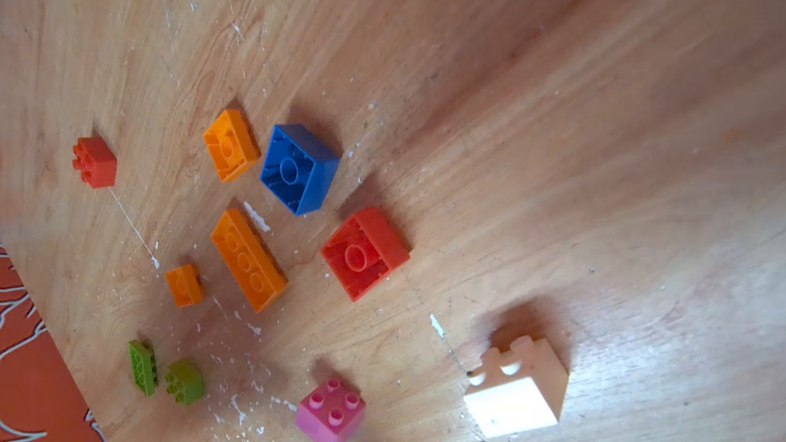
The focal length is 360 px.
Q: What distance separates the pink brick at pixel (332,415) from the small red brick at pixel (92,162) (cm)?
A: 31.1 centimeters
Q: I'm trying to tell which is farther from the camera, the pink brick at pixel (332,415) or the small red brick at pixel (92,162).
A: the small red brick
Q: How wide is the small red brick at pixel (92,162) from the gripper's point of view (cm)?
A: 4.3 centimeters
